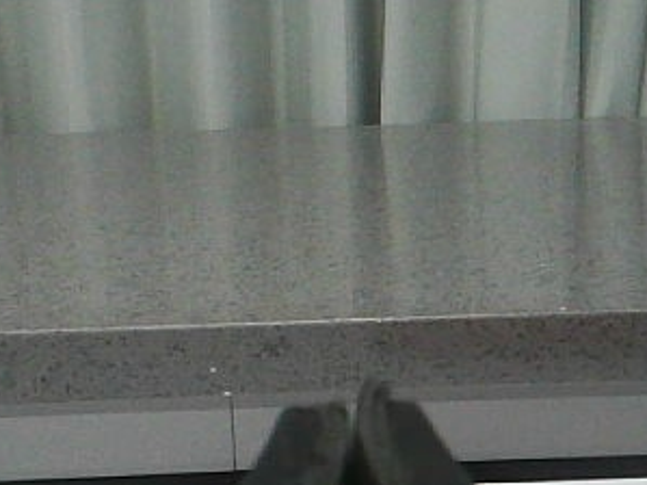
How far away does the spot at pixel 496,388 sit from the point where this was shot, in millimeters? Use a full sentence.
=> The spot at pixel 496,388 has a depth from the camera of 570 mm.
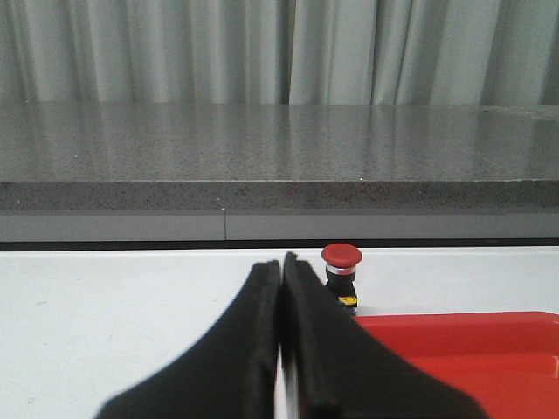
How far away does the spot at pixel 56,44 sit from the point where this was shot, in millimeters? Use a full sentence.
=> The spot at pixel 56,44 has a depth from the camera of 1030 mm.
